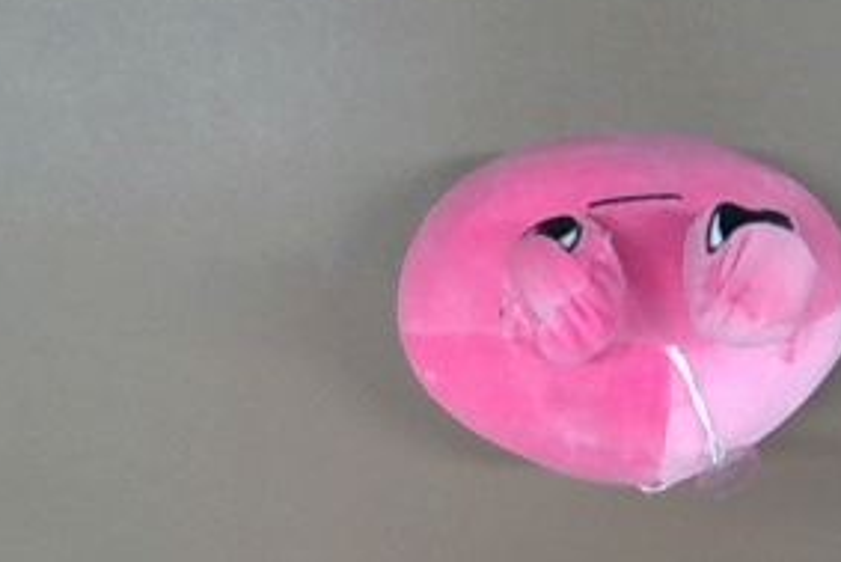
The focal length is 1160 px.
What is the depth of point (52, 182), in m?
0.560
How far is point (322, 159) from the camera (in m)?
0.551
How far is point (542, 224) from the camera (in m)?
0.391
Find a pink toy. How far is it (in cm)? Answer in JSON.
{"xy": [631, 313], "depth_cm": 41.7}
